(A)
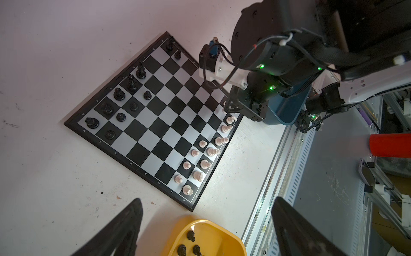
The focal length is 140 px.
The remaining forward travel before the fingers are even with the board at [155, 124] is 0.213 m.
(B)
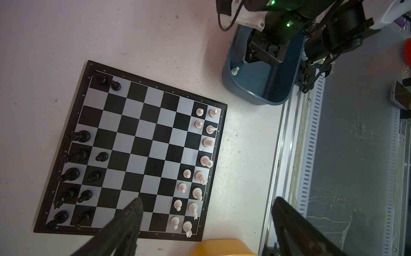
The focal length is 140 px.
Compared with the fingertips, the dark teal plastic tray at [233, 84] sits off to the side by 0.060 m right.
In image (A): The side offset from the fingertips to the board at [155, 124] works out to 0.103 m left.
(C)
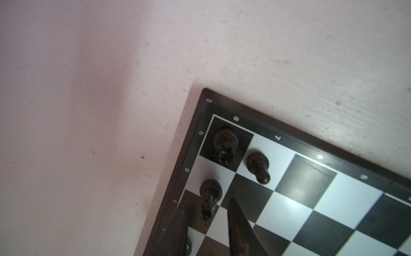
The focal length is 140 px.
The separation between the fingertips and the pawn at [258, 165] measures 0.044 m.
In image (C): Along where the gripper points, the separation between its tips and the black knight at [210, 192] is 0.010 m.
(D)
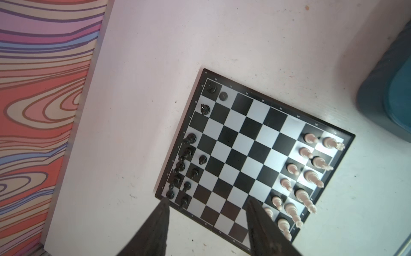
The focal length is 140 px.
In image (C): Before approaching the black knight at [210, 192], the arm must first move 0.003 m right and 0.002 m up.
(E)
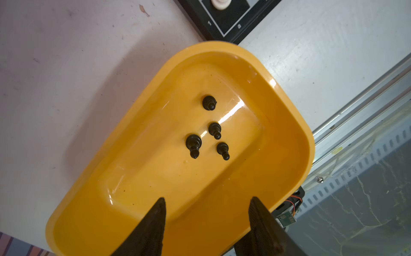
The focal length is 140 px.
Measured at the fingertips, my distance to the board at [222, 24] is 0.143 m.
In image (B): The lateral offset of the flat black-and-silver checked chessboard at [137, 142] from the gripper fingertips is 0.129 m left.
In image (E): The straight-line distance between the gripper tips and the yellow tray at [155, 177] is 0.122 m.
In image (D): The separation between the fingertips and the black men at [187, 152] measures 0.196 m.
